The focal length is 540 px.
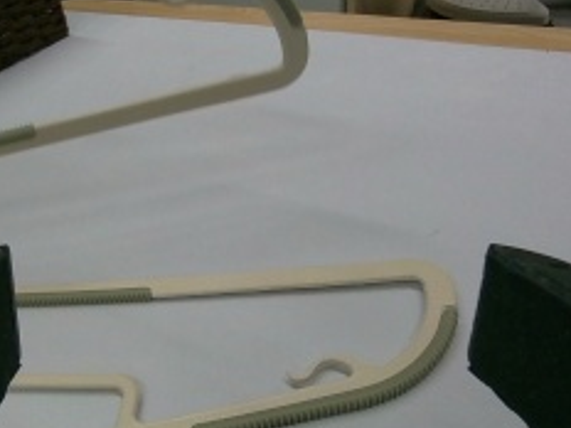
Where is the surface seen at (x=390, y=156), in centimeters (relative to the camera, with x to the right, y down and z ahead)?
(5.9, -3.3, 32.8)

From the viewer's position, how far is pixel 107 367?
8.54 inches

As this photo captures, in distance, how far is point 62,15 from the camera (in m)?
0.526

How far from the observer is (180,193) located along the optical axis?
31.2 centimetres

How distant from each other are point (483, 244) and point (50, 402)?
20.6cm

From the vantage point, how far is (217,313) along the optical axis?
0.783 ft

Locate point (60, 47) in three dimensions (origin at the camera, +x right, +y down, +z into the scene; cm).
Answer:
(-22.7, -16.8, 51.6)

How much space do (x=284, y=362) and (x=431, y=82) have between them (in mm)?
253

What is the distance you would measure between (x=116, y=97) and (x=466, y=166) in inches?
10.35

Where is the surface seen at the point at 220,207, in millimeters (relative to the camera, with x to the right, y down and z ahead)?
(-37, -3, 298)

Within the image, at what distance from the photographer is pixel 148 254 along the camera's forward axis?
0.271 m

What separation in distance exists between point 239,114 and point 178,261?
0.150 m

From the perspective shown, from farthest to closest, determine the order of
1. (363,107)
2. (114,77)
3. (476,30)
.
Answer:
1. (476,30)
2. (114,77)
3. (363,107)

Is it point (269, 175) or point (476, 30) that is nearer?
point (269, 175)

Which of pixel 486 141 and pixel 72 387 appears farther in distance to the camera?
pixel 486 141

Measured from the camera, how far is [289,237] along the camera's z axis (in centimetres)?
27.7

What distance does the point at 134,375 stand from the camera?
0.702 ft

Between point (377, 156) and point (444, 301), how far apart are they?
0.381 feet

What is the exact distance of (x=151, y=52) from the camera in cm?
48.3

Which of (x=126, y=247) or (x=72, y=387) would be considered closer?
(x=72, y=387)

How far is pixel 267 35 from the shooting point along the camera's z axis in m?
0.491

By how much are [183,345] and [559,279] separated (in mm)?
167

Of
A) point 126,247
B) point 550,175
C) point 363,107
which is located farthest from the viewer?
point 363,107
